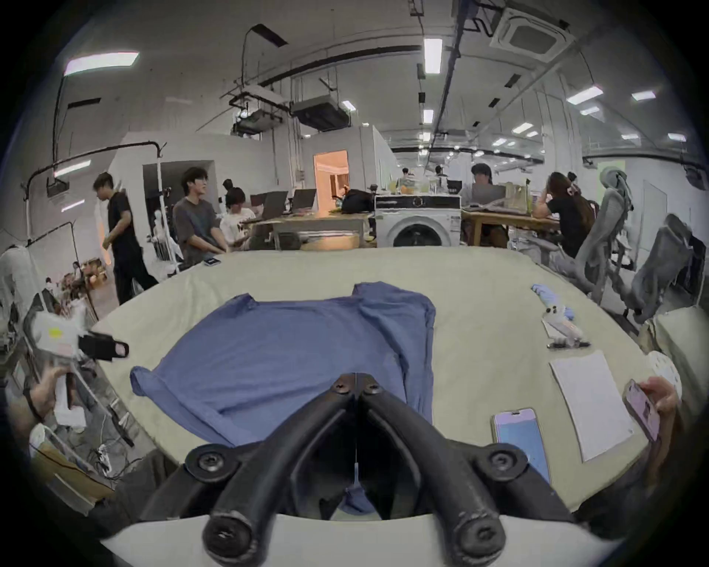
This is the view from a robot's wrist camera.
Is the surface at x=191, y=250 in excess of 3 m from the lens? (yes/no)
No.

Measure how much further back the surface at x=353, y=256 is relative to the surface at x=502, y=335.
0.64 m.

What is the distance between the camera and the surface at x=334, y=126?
5.11 m.

